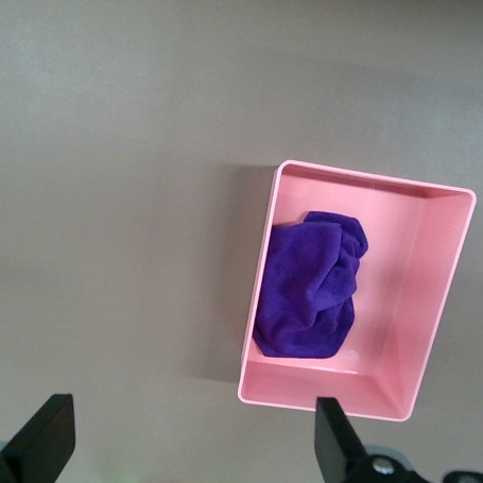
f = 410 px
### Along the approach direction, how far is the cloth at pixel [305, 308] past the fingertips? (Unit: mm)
422

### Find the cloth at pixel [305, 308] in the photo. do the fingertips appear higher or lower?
lower

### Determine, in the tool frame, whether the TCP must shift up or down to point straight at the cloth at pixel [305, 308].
down

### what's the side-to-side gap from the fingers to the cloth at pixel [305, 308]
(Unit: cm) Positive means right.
12.8

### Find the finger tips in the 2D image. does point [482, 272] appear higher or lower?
higher

